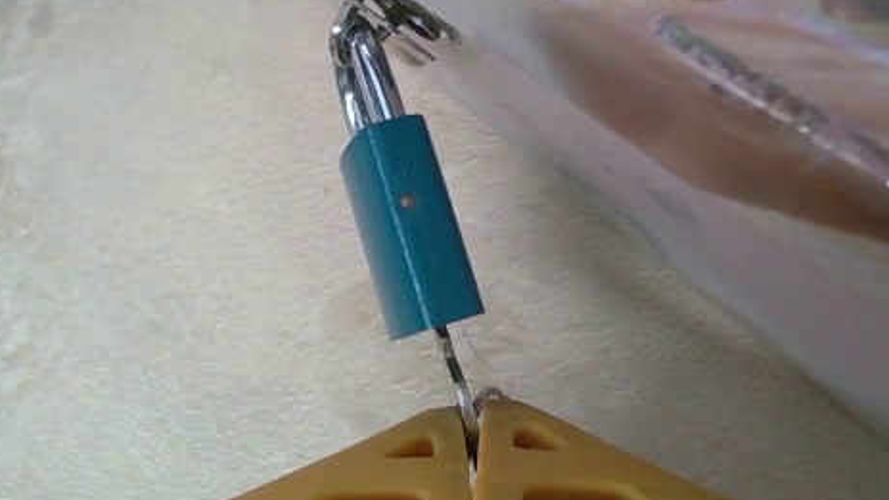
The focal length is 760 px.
Q1. Please estimate the real-world length of the small blue padlock seen at [420, 263], taking its longest visible dimension. No need to be exact. Answer in a sentence.
A1. That's around 4 cm.

Q2. Where along the depth axis is the small blue padlock seen at [420, 263], counting from the camera? No need to be exact. Tell me briefly.
A2. Close to 8 cm.

